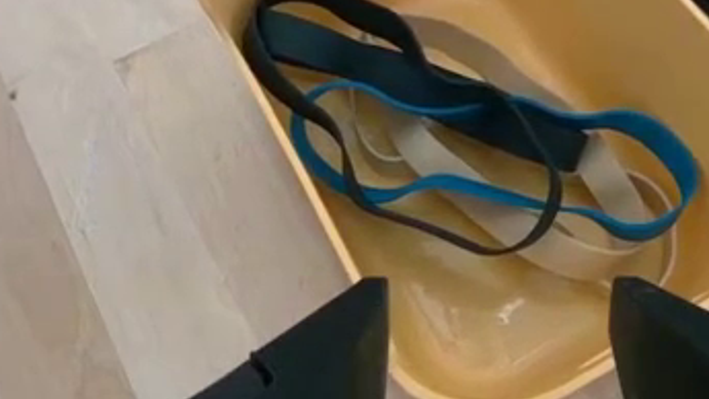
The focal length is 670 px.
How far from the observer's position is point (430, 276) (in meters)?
0.257

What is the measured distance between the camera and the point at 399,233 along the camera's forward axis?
0.266 meters

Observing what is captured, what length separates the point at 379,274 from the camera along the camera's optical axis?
0.851 ft

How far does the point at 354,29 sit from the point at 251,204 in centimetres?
8.5

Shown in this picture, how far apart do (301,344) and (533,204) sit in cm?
17.1

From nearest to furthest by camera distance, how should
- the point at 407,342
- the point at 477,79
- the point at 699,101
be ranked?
the point at 699,101 → the point at 407,342 → the point at 477,79

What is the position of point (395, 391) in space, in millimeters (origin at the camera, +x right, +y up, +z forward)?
(16, -69, 242)

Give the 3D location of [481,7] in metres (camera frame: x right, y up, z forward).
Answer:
(0.060, 0.090, 0.305)

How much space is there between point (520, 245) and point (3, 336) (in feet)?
0.647

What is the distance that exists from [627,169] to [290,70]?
141mm

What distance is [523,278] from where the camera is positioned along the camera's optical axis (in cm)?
25.1

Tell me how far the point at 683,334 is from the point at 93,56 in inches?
11.95

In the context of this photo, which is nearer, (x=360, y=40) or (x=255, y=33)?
(x=255, y=33)

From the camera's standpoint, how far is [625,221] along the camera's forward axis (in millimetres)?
242

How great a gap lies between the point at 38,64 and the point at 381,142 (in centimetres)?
16.8

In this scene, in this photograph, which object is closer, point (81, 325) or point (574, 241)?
point (574, 241)

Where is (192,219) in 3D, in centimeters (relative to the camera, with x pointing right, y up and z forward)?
(-6.5, -0.8, 28.1)

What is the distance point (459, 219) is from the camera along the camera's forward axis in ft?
0.864

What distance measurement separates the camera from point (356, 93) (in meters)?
0.275

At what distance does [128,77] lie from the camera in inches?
12.43

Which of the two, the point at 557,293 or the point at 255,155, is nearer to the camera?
the point at 557,293

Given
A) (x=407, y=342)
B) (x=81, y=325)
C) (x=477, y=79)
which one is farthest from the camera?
(x=477, y=79)

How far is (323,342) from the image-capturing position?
82mm
